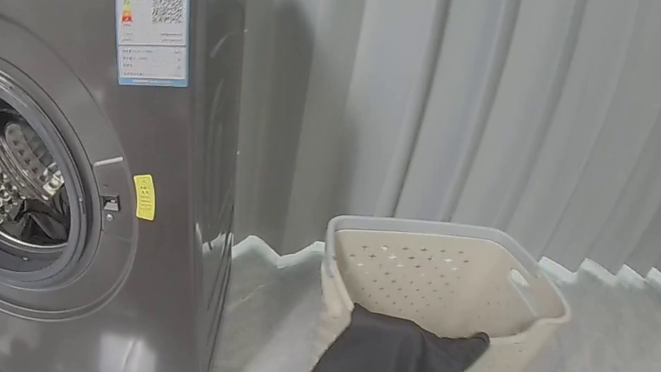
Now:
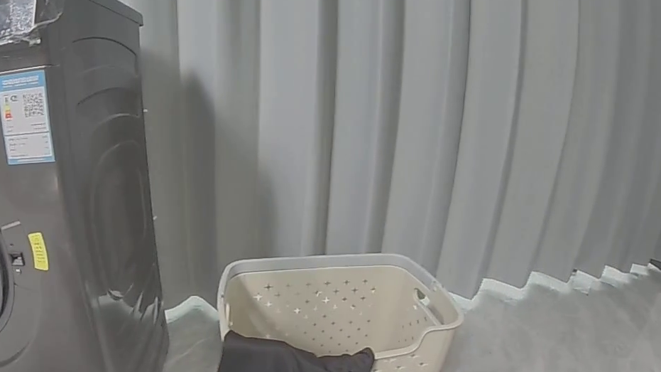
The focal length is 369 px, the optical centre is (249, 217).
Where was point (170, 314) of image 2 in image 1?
[233, 253]
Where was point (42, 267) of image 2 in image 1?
[146, 215]
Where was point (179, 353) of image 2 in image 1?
[240, 297]
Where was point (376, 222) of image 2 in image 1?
[458, 186]
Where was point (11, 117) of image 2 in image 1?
[130, 21]
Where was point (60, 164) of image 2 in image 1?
[192, 88]
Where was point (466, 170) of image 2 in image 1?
[554, 145]
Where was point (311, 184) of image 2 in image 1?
[402, 135]
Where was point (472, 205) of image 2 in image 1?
[552, 183]
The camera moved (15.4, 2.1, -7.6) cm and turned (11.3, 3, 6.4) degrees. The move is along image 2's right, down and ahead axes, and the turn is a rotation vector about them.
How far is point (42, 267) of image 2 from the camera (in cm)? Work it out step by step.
In image 1: (146, 215)
Lens distortion: too large to triangulate
Depth by eye: about 46.9 cm
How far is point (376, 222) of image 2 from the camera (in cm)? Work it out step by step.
In image 1: (458, 186)
Lens distortion: too large to triangulate
Depth by eye: about 105.7 cm
